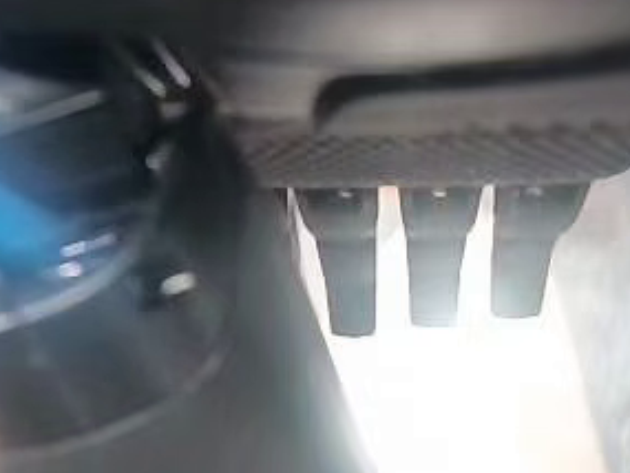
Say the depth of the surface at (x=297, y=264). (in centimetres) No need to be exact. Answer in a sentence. The surface at (x=297, y=264) appears at a camera distance of 9 centimetres.
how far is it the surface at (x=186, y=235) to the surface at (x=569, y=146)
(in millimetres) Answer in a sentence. The direct distance between the surface at (x=186, y=235) and the surface at (x=569, y=146) works out to 42 millimetres.
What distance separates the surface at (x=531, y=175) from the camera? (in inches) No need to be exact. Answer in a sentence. The distance between the lens and the surface at (x=531, y=175) is 3 inches.
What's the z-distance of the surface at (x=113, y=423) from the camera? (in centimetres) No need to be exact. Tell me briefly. The surface at (x=113, y=423) is at a depth of 6 centimetres.
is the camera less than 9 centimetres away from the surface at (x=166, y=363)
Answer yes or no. Yes.
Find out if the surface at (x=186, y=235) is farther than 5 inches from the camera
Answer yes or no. No.
